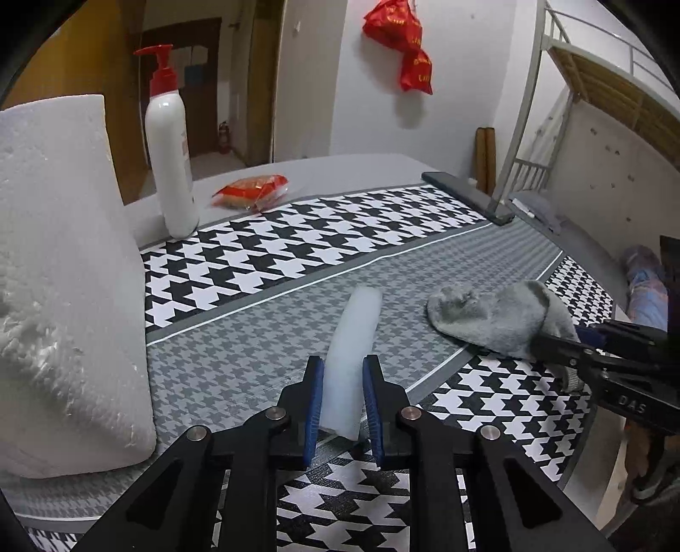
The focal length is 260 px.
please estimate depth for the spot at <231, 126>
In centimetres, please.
262.6cm

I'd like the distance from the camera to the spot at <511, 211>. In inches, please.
13.6in

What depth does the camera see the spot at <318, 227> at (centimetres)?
25.6cm

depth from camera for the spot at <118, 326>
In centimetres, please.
10.1cm

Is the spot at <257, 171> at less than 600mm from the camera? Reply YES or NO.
YES

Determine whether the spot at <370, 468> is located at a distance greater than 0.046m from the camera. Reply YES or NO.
YES

